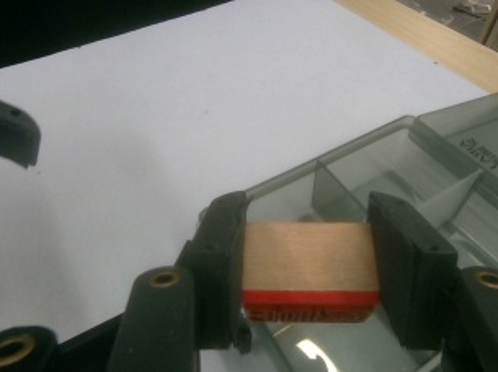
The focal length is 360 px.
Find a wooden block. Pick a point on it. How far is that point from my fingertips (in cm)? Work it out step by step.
Where the fingertips would meet: pixel (303, 216), depth ≈ 11.2 cm
Wooden block: pixel (311, 273), depth ≈ 8.5 cm
Ahead = object depth − fingertip depth = 8.5 − 11.2 = -2.7 cm
Right of the fingertips ≈ 0.0 cm
Down from the fingertips ≈ 1.2 cm
Straight-line distance = √(ahead² + right² + down²) = √((-2.7)² + 0.0² + 1.2²) = 3.0 cm
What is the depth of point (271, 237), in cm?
9.1
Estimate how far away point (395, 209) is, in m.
0.09
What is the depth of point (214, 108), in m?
0.27
